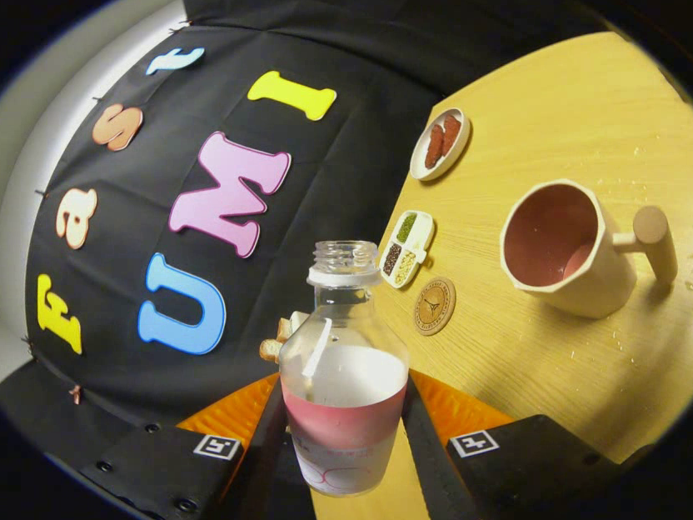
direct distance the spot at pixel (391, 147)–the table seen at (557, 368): 32.9 in
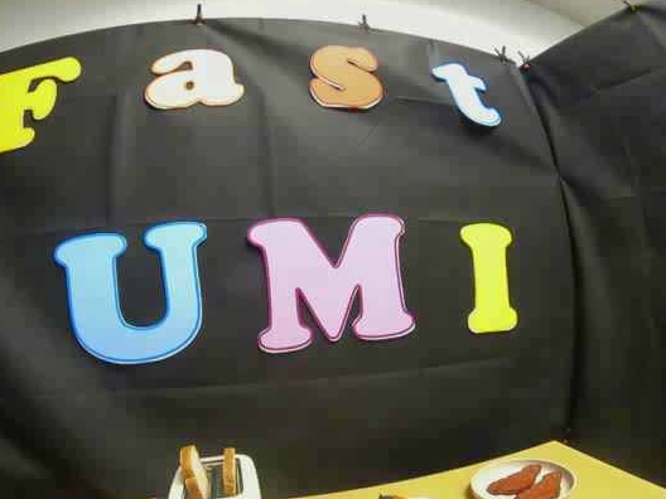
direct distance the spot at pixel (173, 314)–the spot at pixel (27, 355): 12.6 in
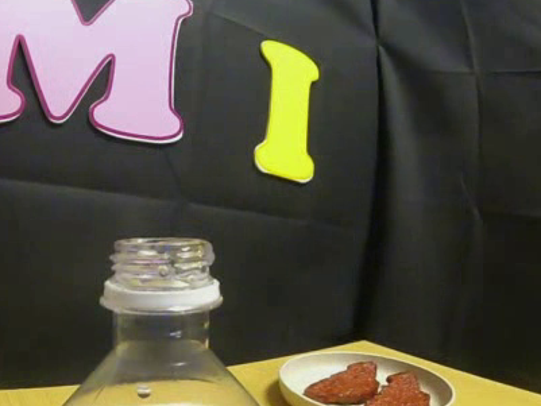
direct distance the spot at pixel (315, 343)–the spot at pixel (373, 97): 28.2 in
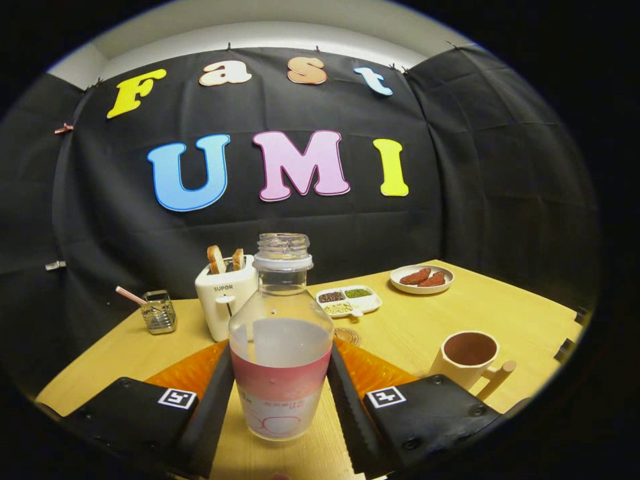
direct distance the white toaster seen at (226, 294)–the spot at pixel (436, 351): 16.2 in
